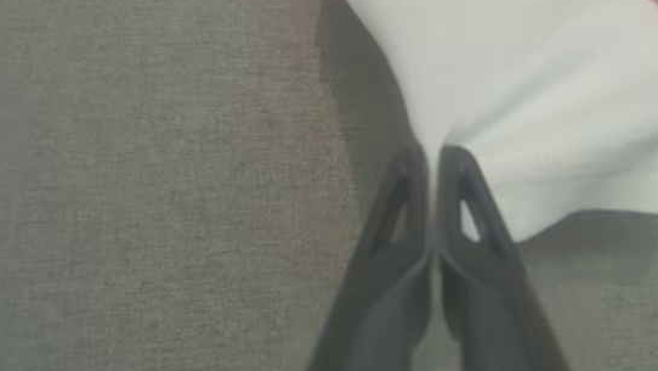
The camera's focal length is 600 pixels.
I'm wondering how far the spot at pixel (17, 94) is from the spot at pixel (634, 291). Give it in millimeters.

I'd say 220 mm.

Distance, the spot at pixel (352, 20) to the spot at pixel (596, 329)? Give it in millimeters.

I'd say 140 mm.

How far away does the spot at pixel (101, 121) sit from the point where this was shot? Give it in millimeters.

It's about 215 mm away.

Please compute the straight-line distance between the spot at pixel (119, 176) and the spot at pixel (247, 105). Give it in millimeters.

It comes to 46 mm.

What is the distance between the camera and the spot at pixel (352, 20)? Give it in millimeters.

That's 224 mm.

